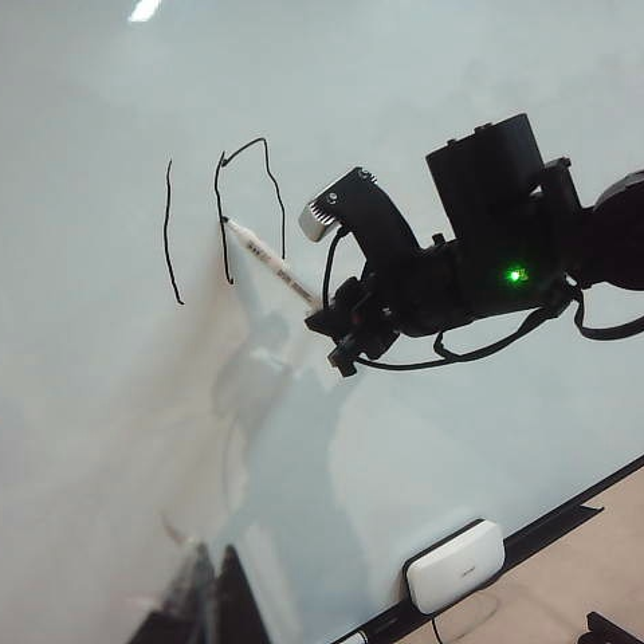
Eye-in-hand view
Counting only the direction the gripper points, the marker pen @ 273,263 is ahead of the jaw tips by 42 centimetres.
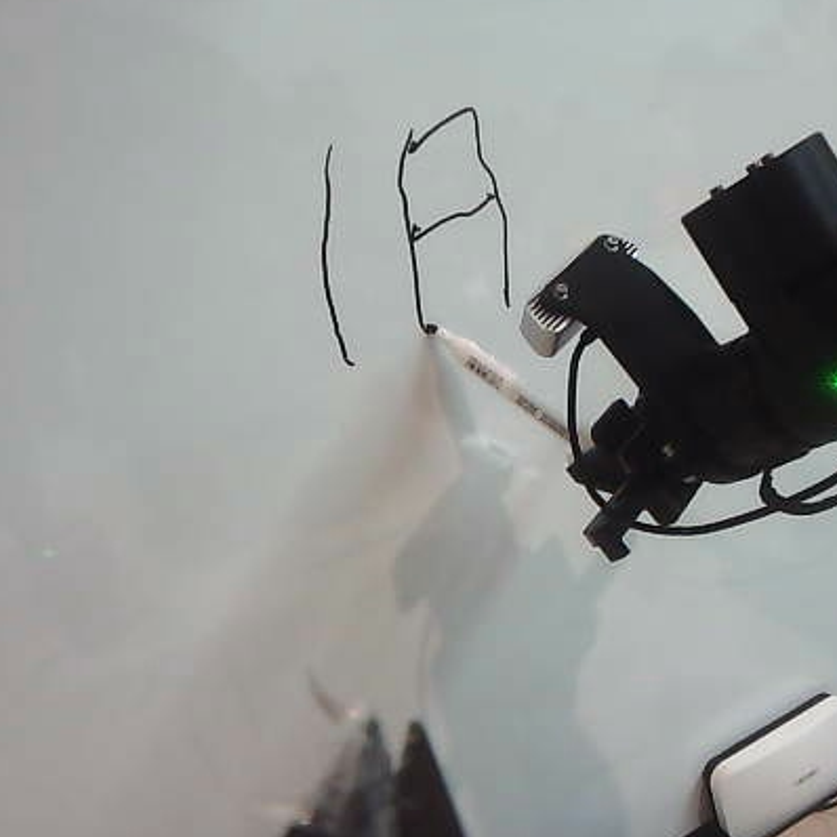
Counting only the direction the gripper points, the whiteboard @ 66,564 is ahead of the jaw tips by 31 centimetres.
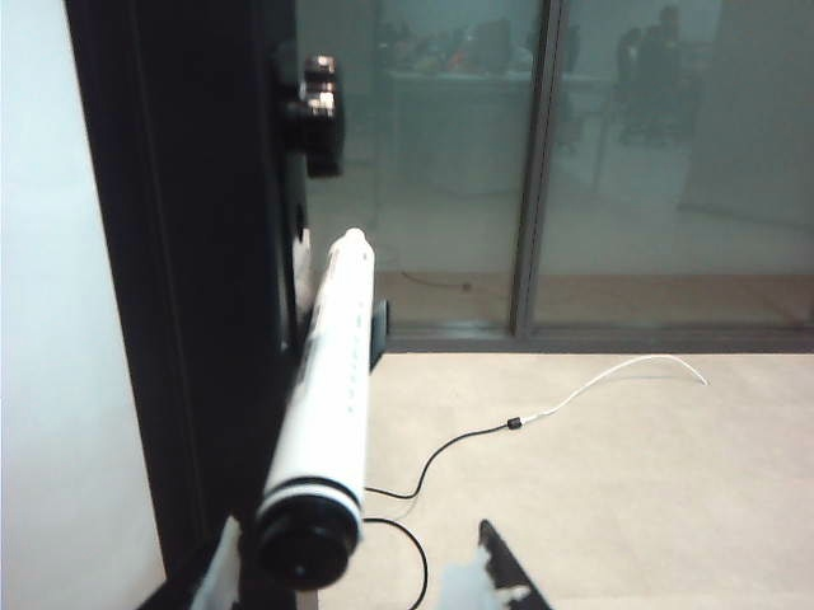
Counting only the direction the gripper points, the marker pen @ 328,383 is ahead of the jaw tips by 2 centimetres.
